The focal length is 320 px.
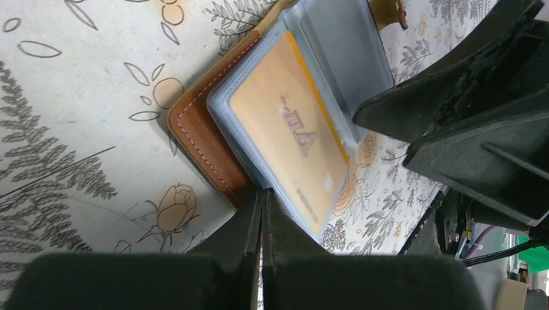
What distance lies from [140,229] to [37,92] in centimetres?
5.4

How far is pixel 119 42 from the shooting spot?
10.4 centimetres

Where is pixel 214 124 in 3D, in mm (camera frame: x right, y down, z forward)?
(-24, -12, 126)

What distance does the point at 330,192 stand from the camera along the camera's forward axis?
175 millimetres

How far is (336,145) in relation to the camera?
18.2cm

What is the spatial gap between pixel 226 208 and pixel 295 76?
0.224 ft

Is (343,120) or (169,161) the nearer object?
(169,161)

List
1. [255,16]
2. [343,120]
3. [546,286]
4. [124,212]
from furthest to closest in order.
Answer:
1. [546,286]
2. [343,120]
3. [255,16]
4. [124,212]

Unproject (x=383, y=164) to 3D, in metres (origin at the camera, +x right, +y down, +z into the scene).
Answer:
(0.084, 0.007, 0.253)

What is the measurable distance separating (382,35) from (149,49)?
18.2 cm

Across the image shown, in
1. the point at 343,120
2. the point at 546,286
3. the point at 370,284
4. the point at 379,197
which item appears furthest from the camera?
the point at 546,286

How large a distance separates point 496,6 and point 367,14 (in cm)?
7.5

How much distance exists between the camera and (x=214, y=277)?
3.9 cm

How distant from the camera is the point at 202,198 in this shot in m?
0.133

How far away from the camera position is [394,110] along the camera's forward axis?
181 millimetres

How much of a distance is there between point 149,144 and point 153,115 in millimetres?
11

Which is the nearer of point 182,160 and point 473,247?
point 182,160

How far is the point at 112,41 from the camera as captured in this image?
0.103 m

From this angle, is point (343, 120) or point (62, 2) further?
point (343, 120)

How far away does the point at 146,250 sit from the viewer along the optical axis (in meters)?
0.117

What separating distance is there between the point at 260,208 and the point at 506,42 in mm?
172

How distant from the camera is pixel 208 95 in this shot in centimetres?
11.9

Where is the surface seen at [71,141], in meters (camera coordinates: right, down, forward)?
(-0.062, -0.004, 0.096)
